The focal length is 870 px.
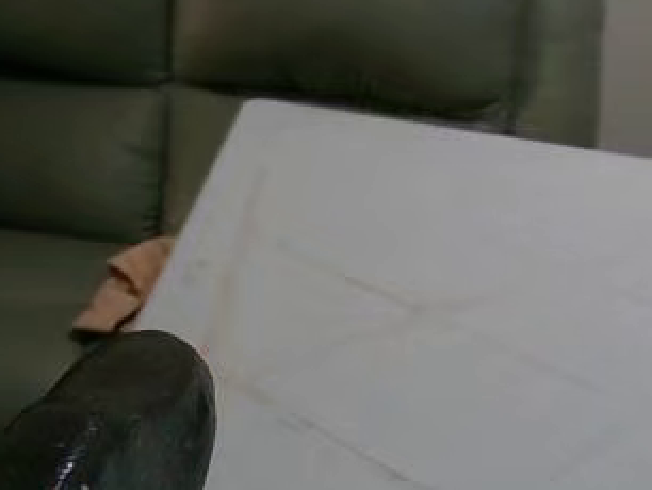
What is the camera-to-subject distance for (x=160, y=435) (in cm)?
8.4

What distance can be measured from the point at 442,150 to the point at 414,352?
415 millimetres

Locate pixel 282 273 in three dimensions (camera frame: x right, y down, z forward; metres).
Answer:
(-0.021, 0.015, 0.440)

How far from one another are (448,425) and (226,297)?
0.436ft

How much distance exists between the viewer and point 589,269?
19.52 inches

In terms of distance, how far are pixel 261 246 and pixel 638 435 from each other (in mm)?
226

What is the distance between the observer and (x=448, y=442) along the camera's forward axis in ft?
1.026

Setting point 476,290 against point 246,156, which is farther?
point 246,156

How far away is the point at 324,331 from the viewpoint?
15.22 inches

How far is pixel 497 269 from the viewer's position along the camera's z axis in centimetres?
47.9

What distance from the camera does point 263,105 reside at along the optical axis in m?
0.784

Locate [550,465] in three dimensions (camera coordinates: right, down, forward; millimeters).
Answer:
(81, 79, 303)

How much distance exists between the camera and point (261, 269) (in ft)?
1.456

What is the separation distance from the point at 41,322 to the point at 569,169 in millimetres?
577

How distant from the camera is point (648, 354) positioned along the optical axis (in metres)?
0.399

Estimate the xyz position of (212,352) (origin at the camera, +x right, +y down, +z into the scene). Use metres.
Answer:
(-0.046, 0.044, 0.359)

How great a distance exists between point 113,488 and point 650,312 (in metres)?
0.420

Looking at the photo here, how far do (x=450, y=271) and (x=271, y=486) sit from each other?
0.711 feet

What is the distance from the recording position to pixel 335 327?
39.3 centimetres

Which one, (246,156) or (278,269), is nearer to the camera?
(278,269)
